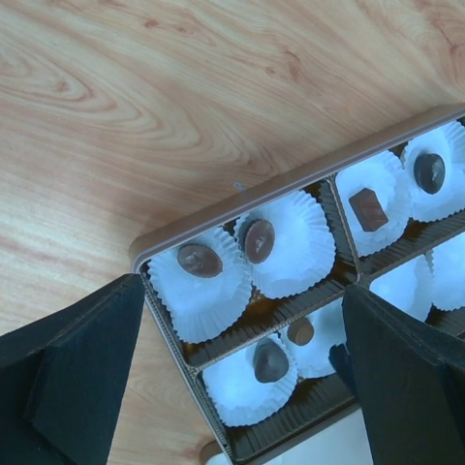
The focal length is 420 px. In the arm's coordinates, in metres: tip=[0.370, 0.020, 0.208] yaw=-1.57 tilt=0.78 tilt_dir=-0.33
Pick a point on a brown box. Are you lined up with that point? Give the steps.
Brown box: pixel (320, 402)
Where the gripper would land if lowered straight down: (179, 232)
Offset right in the image ≈ 0.126 m
Offset up in the image ≈ -0.158 m
Image right, in the arm's axes = (cos(yaw), sin(yaw)) = (cos(-1.57), sin(-1.57)) = (0.001, -1.000)
Image up, in the arm's axes = (-sin(yaw), cos(yaw)) = (1.000, 0.001)
Move = offset right × image right + offset up × image up = 0.126 × (0.001, -1.000) + (-0.158) × (1.000, 0.001) = (-0.158, -0.126) m
Goal = tip + move = (0.370, 0.020) + (-0.158, -0.126) = (0.212, -0.106) m
Length of the move = √((-0.158)² + (-0.126)²) = 0.202 m
Lined up (within 0.02 m)? 0.202 ≥ 0.02, so no
